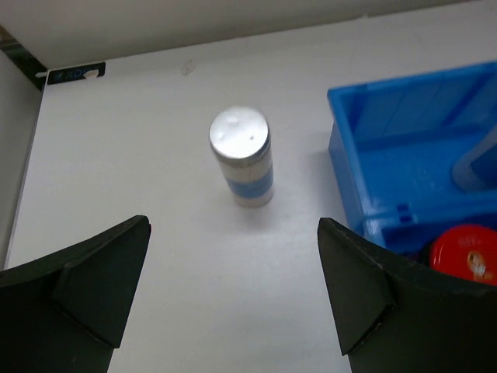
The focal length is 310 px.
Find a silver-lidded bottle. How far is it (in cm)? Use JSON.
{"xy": [238, 134], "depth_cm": 28.6}
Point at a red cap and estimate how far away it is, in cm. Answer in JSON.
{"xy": [463, 252], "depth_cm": 23.3}
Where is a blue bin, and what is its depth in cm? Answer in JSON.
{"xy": [402, 130], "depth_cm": 41.2}
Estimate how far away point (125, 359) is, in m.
0.362
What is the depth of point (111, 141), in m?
0.484
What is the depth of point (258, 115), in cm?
29.0
